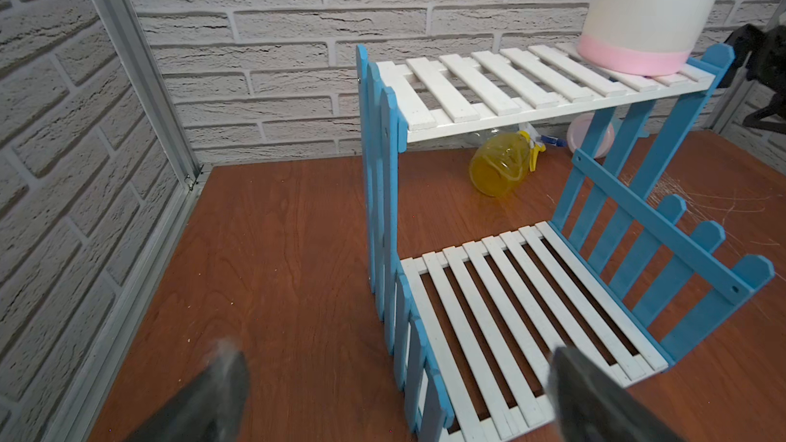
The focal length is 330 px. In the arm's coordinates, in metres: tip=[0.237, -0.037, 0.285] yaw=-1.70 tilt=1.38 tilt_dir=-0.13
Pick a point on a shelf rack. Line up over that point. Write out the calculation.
Shelf rack: at (488, 89)
Spot straight below the gripper: below the picture
Error right in the picture ≈ 0.063 m
Error up in the picture ≈ 0.180 m
Picture right, in the arm's axes = (cos(yaw), sin(yaw)) = (cos(-1.70), sin(-1.70)) = (-0.129, -0.992)
Picture up, in the arm's axes = (-sin(yaw), cos(yaw)) = (0.992, -0.129)
Move = error right × picture right + error up × picture up = 0.063 × (-0.129, -0.992) + 0.180 × (0.992, -0.129) = (0.170, -0.086) m
Target = tip + move = (0.237, -0.037) + (0.170, -0.086) = (0.407, -0.123) m
Length of the move = √(0.170² + (-0.086)²) = 0.191 m
Lined up already (within 0.02 m)? 0.191 ≥ 0.02, so no
